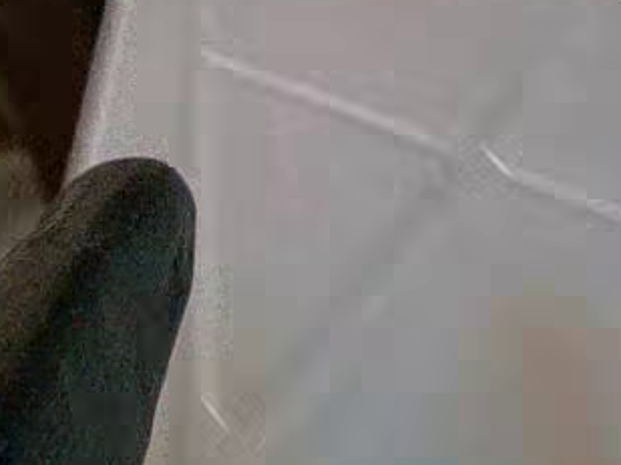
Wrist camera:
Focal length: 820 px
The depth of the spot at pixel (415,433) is 147 millimetres.
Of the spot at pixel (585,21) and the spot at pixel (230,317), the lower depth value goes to the spot at pixel (230,317).
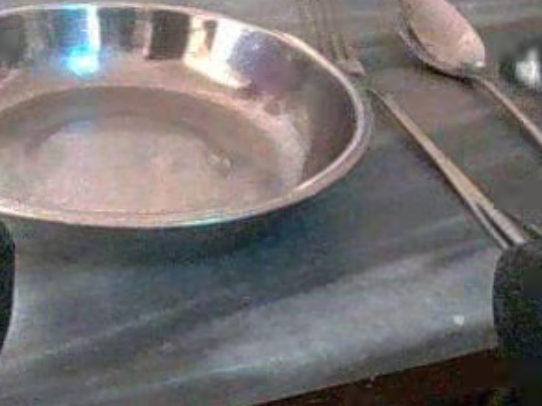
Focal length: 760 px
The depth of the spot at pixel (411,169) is 284 millimetres.
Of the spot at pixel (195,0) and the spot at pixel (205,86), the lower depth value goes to the spot at pixel (205,86).
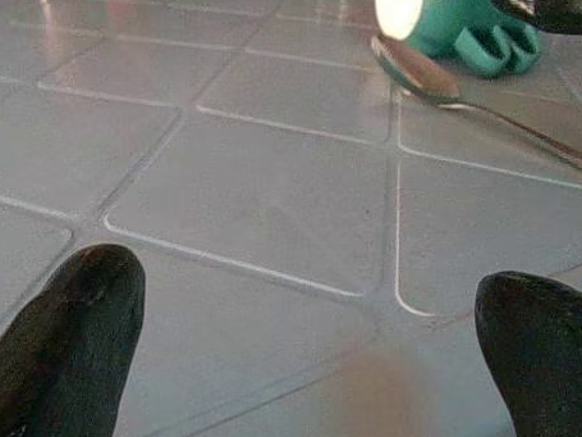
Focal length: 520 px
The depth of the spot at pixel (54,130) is 262 millimetres.
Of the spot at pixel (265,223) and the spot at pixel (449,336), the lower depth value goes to the spot at pixel (449,336).
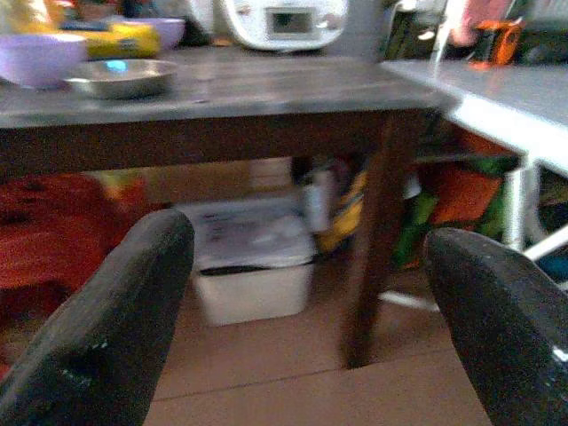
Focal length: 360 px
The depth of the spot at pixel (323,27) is 837 millimetres.
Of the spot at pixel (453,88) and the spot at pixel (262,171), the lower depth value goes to the spot at pixel (453,88).
